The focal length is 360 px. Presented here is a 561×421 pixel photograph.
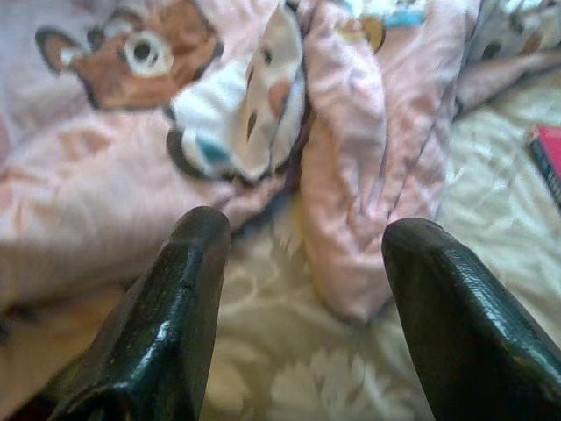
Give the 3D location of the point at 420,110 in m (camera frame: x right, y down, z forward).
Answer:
(0.117, -0.083, 0.286)

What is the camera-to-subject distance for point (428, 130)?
0.283 metres

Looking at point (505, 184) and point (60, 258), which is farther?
point (505, 184)

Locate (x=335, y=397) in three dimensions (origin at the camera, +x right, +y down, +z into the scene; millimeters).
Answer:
(39, 128, 239)

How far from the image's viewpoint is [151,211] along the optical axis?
208 millimetres

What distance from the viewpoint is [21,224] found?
0.563ft

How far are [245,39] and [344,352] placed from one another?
1.112 ft

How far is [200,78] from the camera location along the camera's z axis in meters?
0.349

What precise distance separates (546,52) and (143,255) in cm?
47.0

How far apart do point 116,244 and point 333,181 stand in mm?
144

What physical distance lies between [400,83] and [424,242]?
0.263 meters

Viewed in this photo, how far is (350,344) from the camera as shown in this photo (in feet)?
0.785

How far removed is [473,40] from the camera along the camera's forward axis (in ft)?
1.184

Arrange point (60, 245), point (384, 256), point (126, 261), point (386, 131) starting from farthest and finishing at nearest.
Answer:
point (386, 131)
point (126, 261)
point (60, 245)
point (384, 256)

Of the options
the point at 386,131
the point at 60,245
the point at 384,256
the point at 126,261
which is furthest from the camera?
the point at 386,131

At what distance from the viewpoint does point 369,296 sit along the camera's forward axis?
0.228 m

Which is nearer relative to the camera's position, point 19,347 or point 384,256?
point 384,256

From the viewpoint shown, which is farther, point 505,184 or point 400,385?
point 505,184

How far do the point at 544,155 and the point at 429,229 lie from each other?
31.5 cm

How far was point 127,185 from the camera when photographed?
205 millimetres

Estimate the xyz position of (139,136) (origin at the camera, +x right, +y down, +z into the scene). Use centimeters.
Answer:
(-8.9, -4.8, 22.4)

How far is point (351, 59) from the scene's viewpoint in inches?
12.37

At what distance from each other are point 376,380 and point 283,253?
0.107 meters
